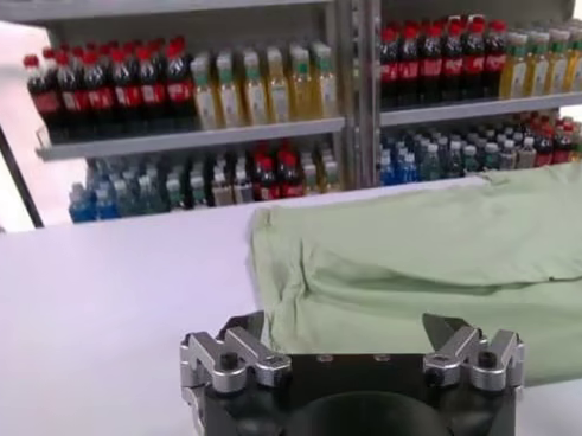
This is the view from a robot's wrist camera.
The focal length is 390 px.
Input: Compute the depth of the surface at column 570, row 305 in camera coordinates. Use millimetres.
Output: 302
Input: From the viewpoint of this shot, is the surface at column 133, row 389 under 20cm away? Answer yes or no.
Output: No
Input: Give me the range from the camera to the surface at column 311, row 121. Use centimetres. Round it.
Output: 117
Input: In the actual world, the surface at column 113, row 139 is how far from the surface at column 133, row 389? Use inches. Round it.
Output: 40
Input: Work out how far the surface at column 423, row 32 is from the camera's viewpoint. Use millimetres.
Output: 1174
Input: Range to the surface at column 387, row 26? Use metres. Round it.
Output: 1.28
